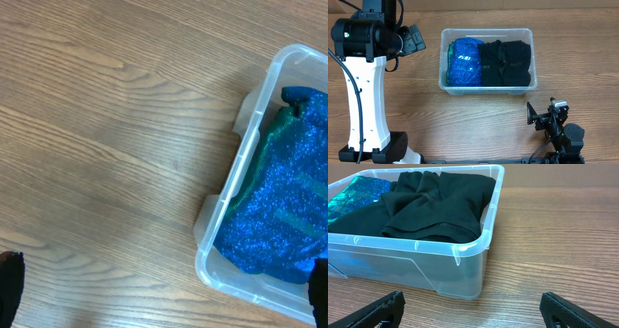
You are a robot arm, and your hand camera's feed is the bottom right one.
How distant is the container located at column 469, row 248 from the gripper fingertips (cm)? About 5.6 cm
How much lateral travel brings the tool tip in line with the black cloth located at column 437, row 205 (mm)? Left 47 mm
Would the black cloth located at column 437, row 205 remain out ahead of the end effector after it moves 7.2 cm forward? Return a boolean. True
